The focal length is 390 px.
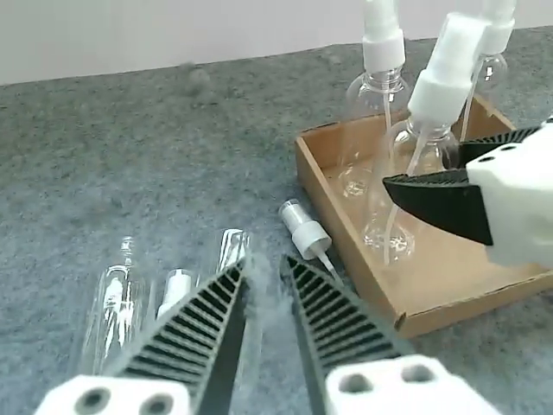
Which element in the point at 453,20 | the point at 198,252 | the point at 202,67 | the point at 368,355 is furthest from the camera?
the point at 202,67

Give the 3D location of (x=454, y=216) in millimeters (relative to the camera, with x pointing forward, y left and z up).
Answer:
(154, -70, -4)

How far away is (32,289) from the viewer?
0.263 meters

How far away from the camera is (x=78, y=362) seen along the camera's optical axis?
0.759ft

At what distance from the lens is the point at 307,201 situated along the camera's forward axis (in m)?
0.303

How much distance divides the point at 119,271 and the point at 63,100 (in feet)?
0.746

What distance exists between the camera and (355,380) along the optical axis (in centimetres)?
7.7

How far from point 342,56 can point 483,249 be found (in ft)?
0.862

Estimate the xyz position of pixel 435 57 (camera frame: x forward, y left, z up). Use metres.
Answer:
(0.170, -0.070, 0.065)

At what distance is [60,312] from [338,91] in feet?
1.003

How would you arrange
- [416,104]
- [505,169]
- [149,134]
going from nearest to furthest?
[505,169], [416,104], [149,134]

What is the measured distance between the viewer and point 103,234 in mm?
289

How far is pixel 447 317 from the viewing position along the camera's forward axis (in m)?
0.218

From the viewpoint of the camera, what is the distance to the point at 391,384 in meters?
0.074

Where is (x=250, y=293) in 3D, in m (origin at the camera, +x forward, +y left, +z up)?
(0.122, 0.008, -0.027)

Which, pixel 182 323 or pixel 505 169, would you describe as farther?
pixel 505 169

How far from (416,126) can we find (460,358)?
13.5cm

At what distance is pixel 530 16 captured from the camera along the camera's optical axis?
45.0cm

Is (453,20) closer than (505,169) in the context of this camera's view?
No

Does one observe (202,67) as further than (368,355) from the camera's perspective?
Yes

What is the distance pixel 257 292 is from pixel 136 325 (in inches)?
6.02

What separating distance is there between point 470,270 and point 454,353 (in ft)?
0.195

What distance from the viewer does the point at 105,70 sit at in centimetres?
42.6
